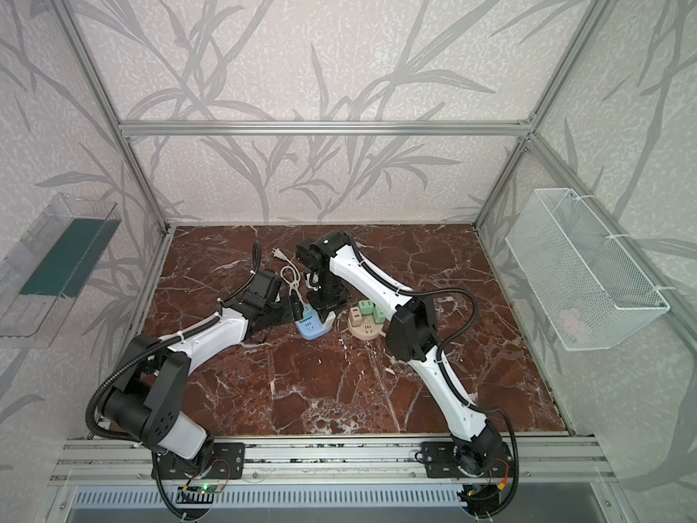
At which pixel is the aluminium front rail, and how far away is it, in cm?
(228, 462), 74.6 cm
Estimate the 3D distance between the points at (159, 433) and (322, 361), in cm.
51.4
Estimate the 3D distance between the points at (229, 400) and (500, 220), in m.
1.059
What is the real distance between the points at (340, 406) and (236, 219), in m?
0.767
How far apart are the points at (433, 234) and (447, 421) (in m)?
0.700
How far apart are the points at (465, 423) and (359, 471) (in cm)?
26.4
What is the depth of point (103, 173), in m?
0.933
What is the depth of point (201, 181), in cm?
113.4
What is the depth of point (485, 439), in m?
0.654
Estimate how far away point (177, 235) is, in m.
1.216
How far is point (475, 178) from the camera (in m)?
1.138
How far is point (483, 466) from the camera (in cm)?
65.1
